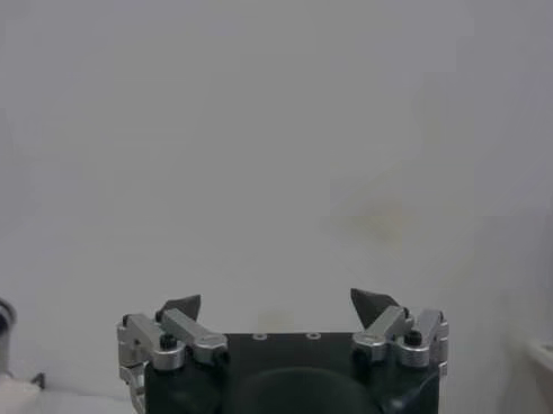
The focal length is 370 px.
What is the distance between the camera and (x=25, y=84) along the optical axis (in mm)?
563

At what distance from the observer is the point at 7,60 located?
0.562 m

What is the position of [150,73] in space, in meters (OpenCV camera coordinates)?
(-0.192, -0.203, 0.559)

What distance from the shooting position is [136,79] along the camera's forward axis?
0.560 m

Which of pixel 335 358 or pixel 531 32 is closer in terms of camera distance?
pixel 335 358

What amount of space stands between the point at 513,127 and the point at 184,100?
0.487 meters

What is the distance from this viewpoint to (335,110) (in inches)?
21.88

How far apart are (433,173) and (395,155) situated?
2.40 inches

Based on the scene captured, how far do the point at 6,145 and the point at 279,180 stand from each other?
0.438 m

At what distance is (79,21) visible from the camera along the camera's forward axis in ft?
1.830

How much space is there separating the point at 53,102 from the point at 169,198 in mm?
237

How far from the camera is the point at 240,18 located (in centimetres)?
55.2

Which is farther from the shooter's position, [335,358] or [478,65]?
[478,65]

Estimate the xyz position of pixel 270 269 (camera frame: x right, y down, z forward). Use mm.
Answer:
(-9, 96, 568)

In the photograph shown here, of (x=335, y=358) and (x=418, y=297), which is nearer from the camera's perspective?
(x=335, y=358)

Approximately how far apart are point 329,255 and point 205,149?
0.248m

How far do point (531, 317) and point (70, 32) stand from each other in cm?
82.4

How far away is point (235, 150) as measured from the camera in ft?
1.841

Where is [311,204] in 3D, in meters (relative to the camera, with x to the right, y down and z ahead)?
(0.052, -0.004, 0.562)

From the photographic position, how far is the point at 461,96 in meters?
0.552

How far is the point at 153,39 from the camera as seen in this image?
557mm
